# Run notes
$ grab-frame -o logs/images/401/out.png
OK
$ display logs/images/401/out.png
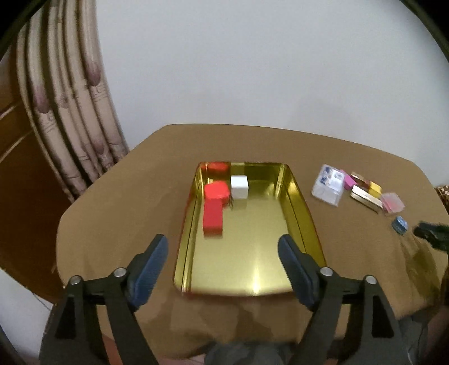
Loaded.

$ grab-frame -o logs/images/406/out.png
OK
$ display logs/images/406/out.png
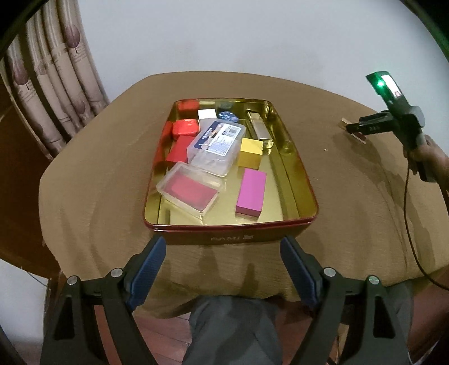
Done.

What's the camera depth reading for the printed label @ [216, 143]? 8.7 in
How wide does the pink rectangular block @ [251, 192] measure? 1.1 in
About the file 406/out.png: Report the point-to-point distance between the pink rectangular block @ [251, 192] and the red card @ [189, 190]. 2.8 in
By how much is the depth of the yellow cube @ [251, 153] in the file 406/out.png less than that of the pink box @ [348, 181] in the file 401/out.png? 4.6 in
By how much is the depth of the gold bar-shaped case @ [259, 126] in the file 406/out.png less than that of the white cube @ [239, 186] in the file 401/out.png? 2.6 in
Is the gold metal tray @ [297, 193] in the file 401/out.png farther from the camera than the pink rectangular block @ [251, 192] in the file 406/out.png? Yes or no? Yes
